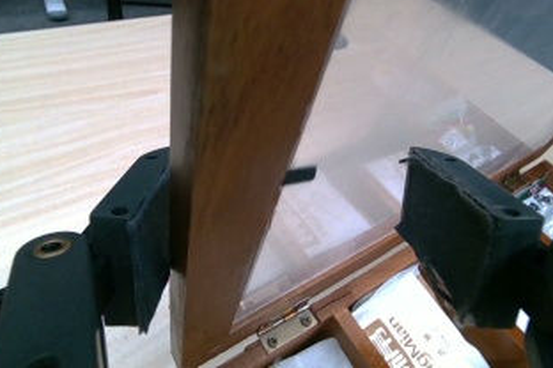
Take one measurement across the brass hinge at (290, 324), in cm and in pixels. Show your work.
Actual span ≈ 2.2 cm
Edge pixels: (262, 342), (310, 312)
Span in pixels = √((310 - 262)² + (342 - 312)²) = 57 px
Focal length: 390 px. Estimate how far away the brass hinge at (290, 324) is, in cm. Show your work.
Depth = focal length · actual span / span in pixels = 390 · 2.2 / 57 = 15.1 cm
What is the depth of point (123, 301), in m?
0.070
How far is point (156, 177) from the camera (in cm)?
8.0
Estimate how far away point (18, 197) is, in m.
0.221
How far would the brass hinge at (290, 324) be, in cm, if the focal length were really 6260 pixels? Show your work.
Depth = focal length · actual span / span in pixels = 6260 · 2.2 / 57 = 241.6 cm
